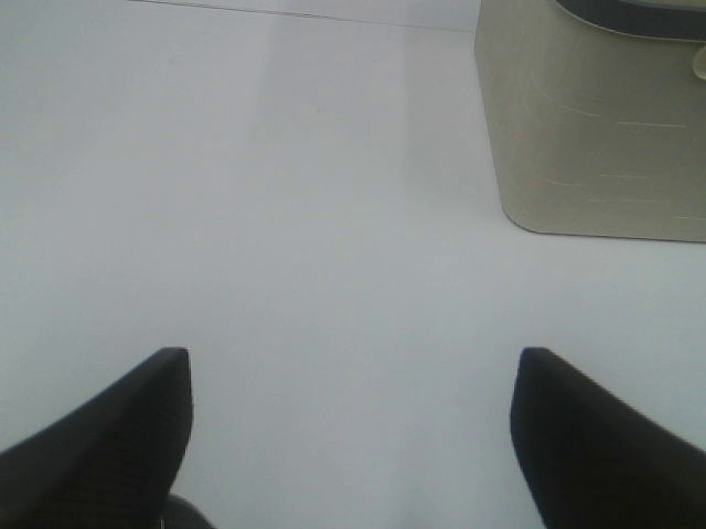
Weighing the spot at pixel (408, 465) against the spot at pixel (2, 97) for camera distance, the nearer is the spot at pixel (408, 465).
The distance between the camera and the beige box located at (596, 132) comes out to 0.377 m.
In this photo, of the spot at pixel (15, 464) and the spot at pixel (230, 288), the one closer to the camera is the spot at pixel (15, 464).
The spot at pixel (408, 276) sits 0.433 m from the camera.
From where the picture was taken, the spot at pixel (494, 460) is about 0.344 m away.
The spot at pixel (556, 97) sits 0.370 m from the camera.
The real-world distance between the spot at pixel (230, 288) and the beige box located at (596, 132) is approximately 0.283 m.
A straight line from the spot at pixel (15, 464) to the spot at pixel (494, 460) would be 0.319 m long.
